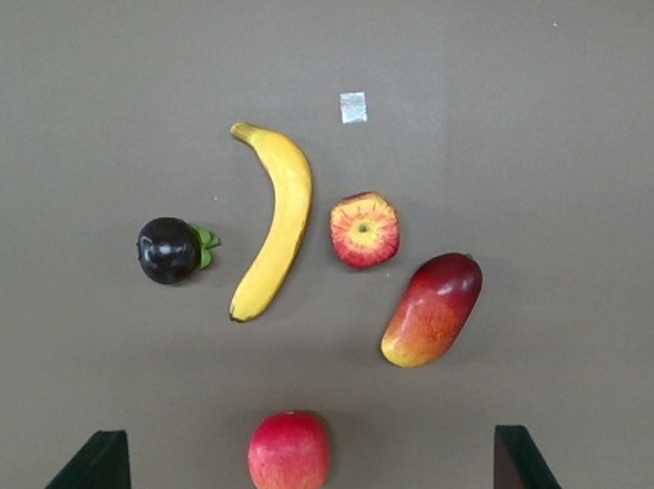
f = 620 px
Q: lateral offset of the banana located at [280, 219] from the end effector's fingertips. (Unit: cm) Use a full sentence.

The horizontal offset in the image from the tool tip to the banana located at [280, 219] is 5.9cm to the left.

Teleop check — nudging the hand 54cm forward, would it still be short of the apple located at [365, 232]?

no

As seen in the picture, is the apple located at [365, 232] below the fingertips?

No.

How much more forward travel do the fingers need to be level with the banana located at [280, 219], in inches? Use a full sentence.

The along-axis distance from the fingertips to the banana located at [280, 219] works out to 16.3in.

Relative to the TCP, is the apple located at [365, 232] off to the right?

yes

